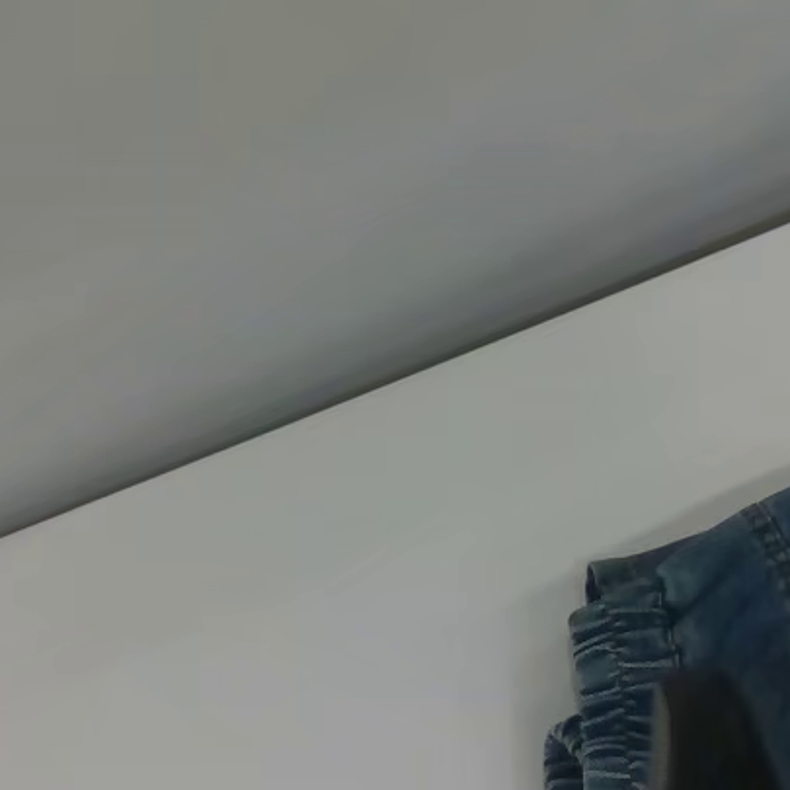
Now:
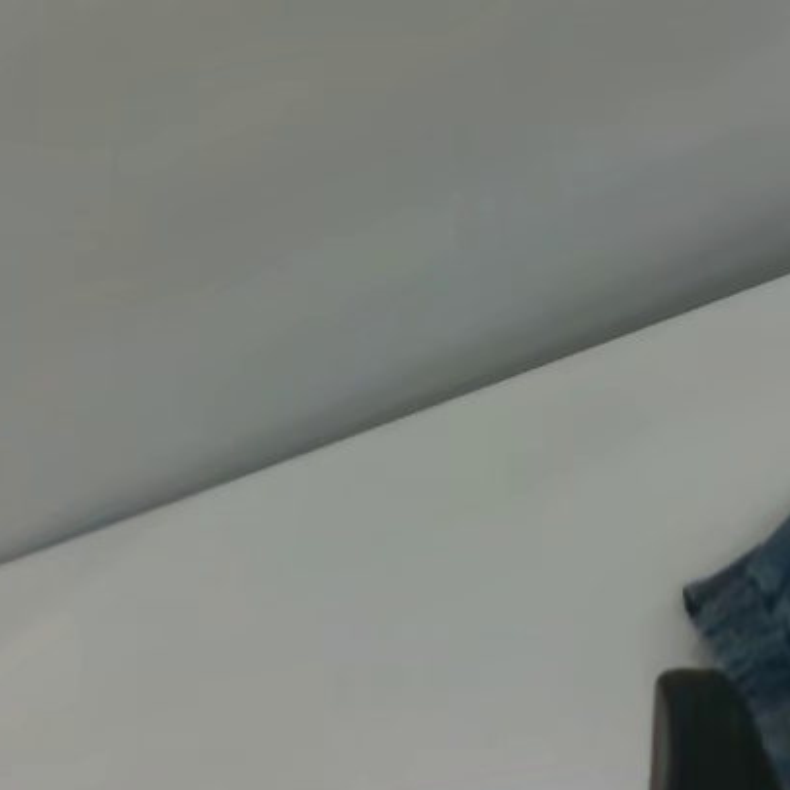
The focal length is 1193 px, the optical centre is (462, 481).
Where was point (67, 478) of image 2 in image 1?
out of view
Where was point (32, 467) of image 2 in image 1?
out of view
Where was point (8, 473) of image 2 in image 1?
out of view
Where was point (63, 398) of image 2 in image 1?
out of view
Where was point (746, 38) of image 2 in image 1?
out of view
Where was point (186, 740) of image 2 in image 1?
out of view
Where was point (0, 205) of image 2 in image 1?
out of view
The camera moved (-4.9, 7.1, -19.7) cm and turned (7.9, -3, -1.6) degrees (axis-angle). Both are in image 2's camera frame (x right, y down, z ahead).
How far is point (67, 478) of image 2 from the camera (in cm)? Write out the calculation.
Match in image 1: out of view, so can't triangulate
Depth by eye ≈ 58.7 cm
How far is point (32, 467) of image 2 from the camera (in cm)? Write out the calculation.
Match in image 1: out of view, so can't triangulate
Depth by eye ≈ 57.0 cm
